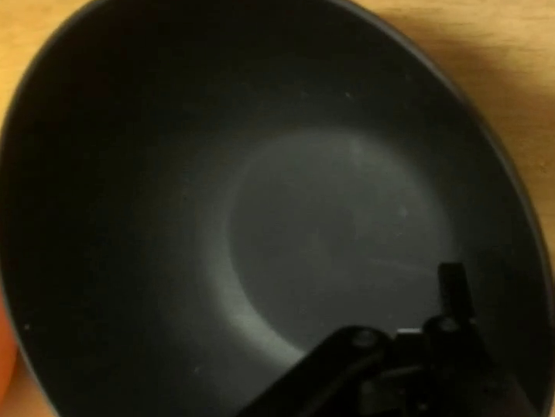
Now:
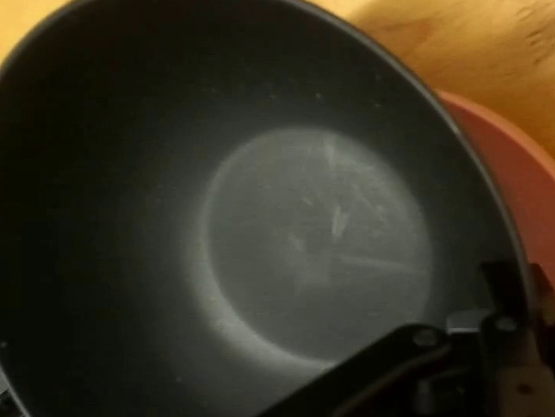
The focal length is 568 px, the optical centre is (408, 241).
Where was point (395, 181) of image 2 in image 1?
moved
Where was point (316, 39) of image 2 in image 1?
moved
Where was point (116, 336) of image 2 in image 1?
moved
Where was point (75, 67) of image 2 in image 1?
moved
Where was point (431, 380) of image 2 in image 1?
on the gripper
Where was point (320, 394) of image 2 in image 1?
on the gripper
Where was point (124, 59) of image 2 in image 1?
moved
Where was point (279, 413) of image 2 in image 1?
on the gripper
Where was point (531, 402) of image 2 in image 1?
on the gripper
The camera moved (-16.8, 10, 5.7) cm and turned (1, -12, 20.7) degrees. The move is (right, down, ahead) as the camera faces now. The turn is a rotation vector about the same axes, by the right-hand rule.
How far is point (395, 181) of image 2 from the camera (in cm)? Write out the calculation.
Match in image 1: it moved, so can't triangulate
Depth: about 19.1 cm
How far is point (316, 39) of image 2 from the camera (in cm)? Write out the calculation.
Match in image 1: it moved, so can't triangulate
Depth: about 14.0 cm
